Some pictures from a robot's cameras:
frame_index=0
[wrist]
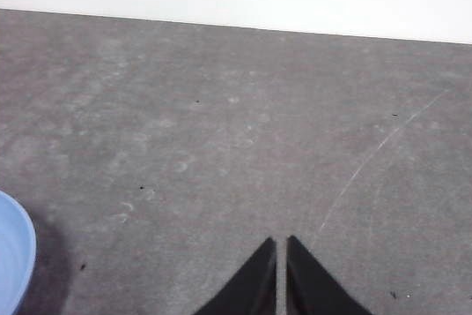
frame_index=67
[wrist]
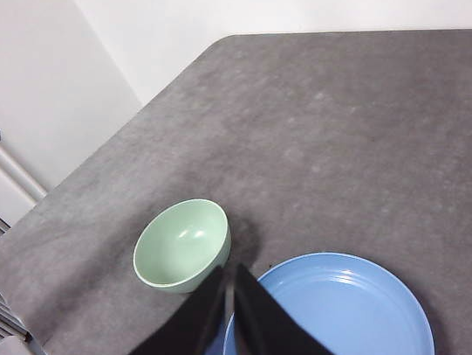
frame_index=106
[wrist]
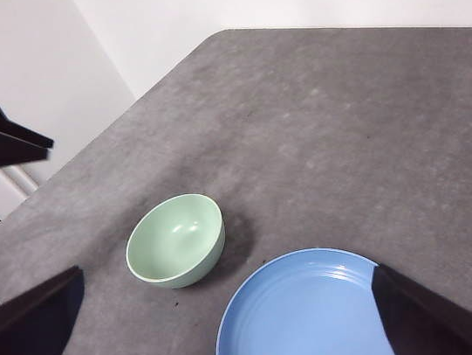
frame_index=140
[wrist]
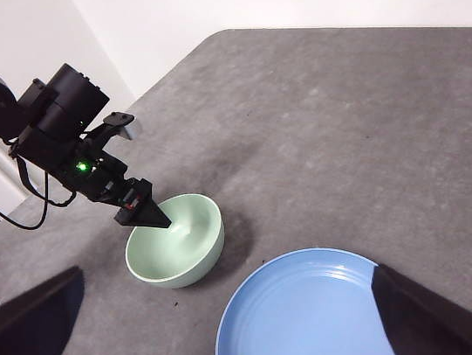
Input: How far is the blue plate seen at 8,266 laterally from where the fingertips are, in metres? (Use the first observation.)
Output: left: 0.166 m
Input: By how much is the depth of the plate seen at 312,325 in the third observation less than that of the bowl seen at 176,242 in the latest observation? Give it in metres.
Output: 0.150 m
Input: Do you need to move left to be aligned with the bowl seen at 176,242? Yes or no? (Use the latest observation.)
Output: yes
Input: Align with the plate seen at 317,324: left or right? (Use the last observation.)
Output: right
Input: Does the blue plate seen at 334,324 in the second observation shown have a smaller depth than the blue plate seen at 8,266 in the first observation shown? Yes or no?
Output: no
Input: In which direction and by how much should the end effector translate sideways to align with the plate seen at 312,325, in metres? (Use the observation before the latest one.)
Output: right: 0.087 m
